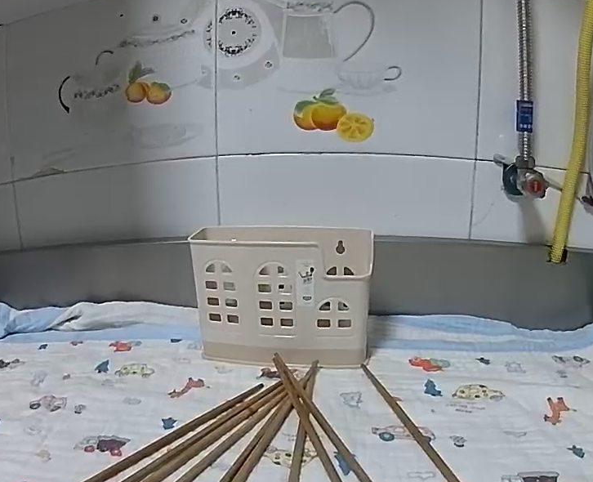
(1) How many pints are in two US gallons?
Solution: There are 16 US pints in two US gallons.
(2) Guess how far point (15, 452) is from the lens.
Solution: 39.8 centimeters
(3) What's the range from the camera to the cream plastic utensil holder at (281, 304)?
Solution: 53.2 centimeters
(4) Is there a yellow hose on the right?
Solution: Yes, there is.
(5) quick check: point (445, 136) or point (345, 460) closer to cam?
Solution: point (345, 460)
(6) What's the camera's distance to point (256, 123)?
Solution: 64.2 centimeters
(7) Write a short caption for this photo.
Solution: Wooden chopsticks lie in front of a cream plastic holder on a patterned cloth.
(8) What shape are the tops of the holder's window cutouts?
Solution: Rounded arches
